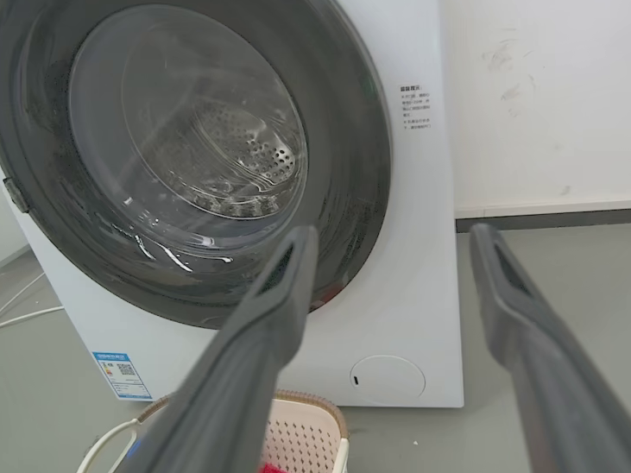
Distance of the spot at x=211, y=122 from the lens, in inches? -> The camera is 21.7in from the spot at x=211, y=122.
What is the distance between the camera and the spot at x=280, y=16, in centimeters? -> I'd say 38.6cm.
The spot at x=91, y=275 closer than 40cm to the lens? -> nope
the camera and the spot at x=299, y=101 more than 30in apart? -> nope
